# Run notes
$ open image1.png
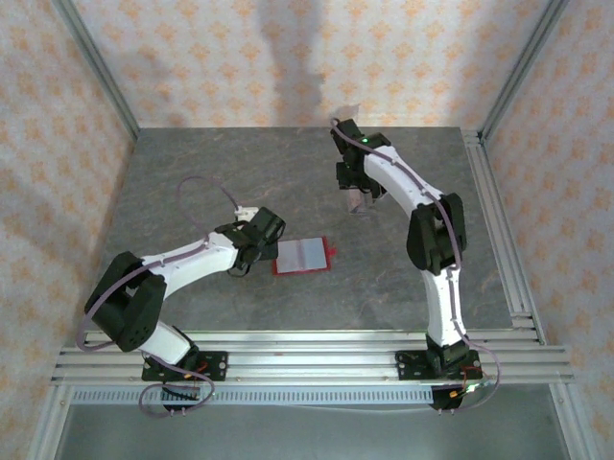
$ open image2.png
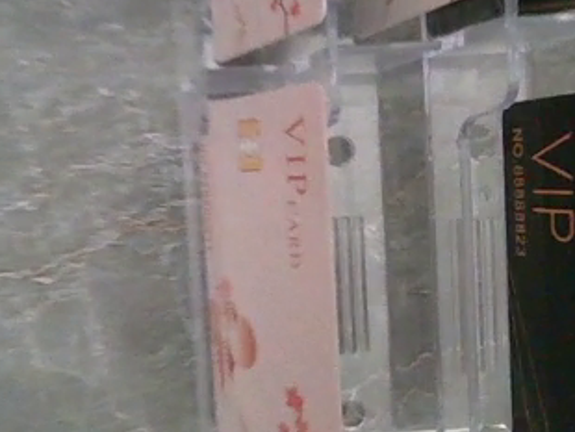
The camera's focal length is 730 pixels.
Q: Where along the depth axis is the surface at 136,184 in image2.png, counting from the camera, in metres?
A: 0.185 meters
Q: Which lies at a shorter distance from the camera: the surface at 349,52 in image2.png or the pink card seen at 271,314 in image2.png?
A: the pink card seen at 271,314 in image2.png
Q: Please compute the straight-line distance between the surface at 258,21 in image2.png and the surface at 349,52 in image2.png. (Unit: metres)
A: 0.034 meters
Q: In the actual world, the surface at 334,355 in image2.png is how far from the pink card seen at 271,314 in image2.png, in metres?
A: 0.021 meters
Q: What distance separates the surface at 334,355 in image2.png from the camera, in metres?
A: 0.145 meters
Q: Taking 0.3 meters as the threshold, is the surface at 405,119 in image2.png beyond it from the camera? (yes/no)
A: no
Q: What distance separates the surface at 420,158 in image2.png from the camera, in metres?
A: 0.192 meters
